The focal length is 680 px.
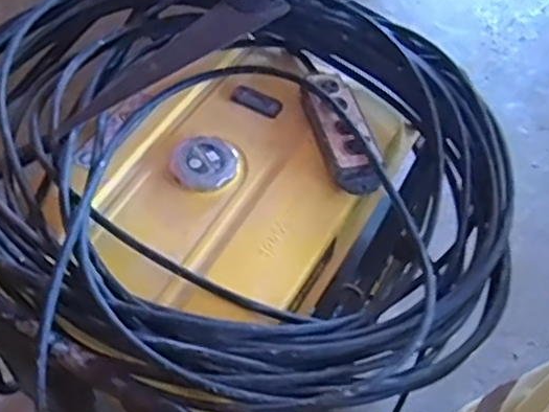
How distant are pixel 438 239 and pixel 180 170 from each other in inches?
15.25

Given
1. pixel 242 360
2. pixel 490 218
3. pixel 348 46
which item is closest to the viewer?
pixel 242 360

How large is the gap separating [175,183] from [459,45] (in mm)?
1428

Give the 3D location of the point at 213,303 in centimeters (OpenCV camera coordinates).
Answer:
(-7.6, 12.3, 84.6)

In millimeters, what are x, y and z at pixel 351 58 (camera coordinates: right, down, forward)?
(117, -221, 1035)

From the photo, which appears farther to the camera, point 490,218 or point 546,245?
point 546,245

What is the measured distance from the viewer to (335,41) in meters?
1.047

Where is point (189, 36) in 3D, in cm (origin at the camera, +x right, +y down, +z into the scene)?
(-13.6, -27.3, 112.7)

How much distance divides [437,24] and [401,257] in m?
1.217

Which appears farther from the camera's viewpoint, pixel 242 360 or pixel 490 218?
pixel 490 218

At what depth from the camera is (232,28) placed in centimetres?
110.9

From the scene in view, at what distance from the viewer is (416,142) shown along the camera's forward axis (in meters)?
1.087

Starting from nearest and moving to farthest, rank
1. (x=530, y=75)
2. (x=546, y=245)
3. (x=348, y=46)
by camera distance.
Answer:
1. (x=348, y=46)
2. (x=546, y=245)
3. (x=530, y=75)

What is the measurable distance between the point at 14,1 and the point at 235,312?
67.35 inches

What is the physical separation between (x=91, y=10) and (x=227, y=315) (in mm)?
632

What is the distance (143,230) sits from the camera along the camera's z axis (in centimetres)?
88.9

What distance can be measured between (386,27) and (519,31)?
1.201 m

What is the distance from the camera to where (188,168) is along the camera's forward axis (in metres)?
0.949

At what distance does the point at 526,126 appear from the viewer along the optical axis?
1.832 meters

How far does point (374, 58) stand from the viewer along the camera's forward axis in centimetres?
101.1

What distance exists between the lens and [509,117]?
185.1 cm

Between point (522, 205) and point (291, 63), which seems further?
point (522, 205)

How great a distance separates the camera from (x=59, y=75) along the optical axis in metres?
1.029
